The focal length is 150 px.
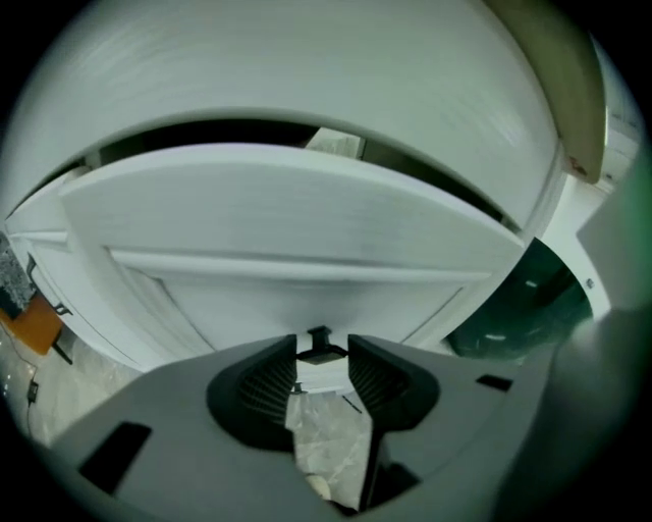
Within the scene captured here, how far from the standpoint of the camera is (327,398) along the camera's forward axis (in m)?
0.397
